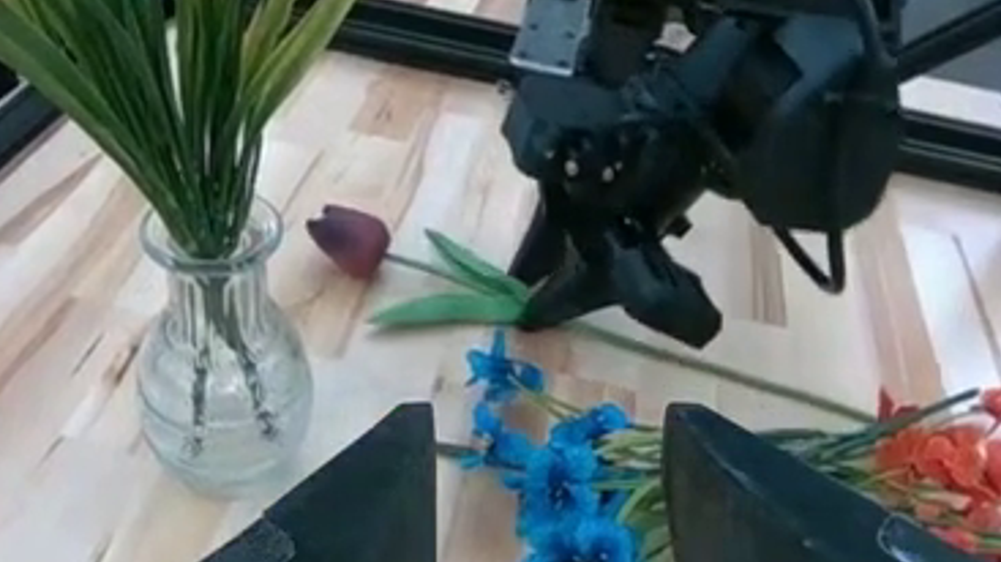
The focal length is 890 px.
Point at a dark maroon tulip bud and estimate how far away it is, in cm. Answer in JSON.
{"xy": [347, 233], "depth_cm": 50.0}
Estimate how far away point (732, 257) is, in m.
0.576
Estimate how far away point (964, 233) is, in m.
0.635
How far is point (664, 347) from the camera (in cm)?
50.6
